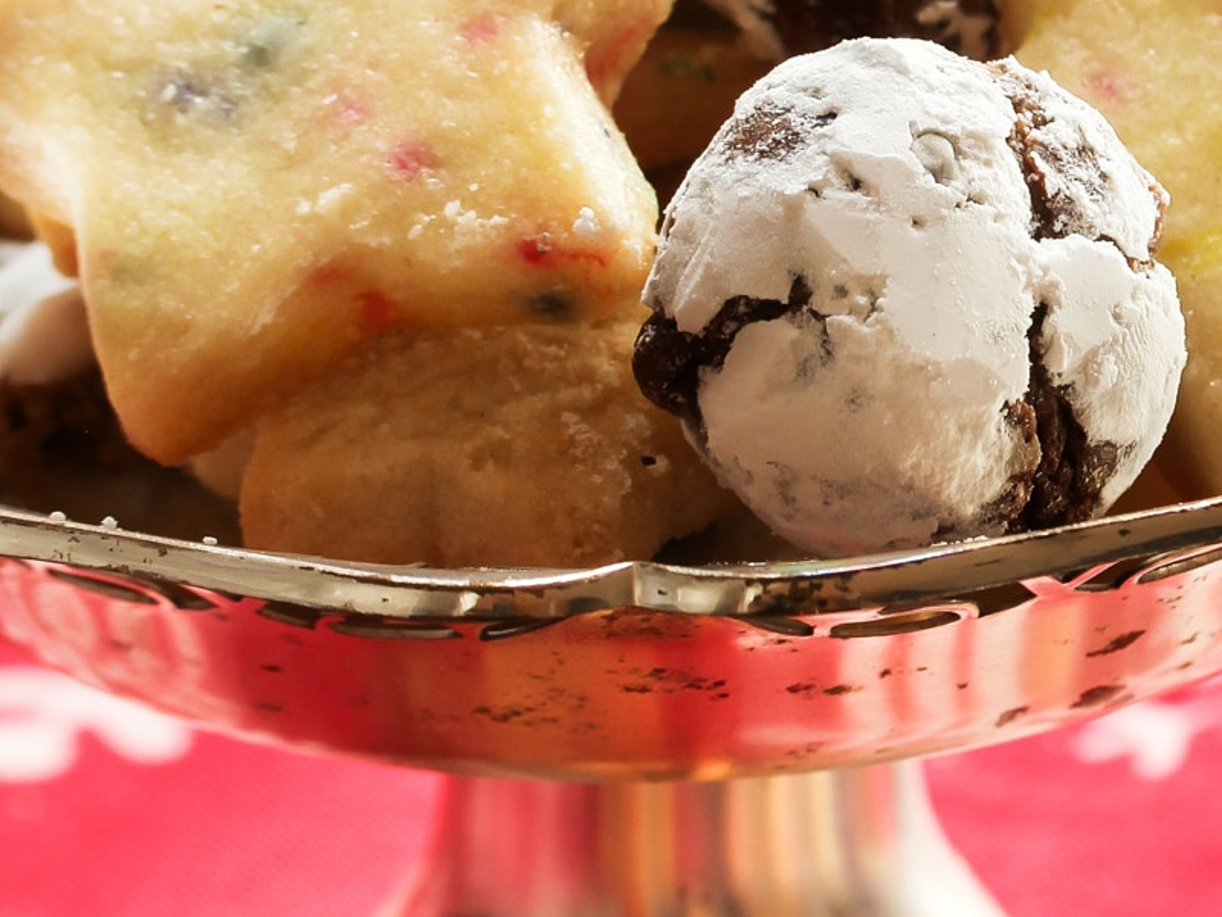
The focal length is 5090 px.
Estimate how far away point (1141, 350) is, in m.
0.339
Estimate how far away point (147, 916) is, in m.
0.463
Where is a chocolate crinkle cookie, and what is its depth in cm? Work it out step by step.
Pixel: (917, 304)
Opposite edges: (660, 260), (1186, 349)
Size in pixels = √((1186 − 660)² + (349 − 260)²) = 533 px
True size ≈ 3.5 cm
Depth = focal length × true size ÷ size in pixels = 5090 × 3.5 ÷ 533 = 33.4 cm
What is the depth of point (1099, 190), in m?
0.341
